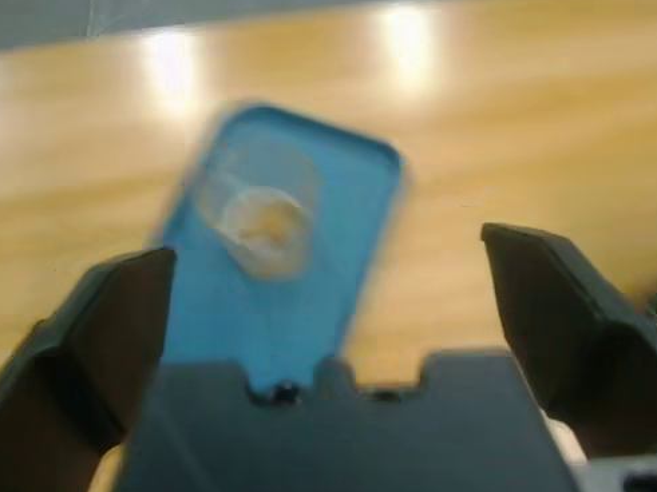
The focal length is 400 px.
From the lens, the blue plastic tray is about 30 cm away.
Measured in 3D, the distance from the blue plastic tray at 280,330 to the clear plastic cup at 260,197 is 11 cm.
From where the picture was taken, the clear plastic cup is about 33 cm away.
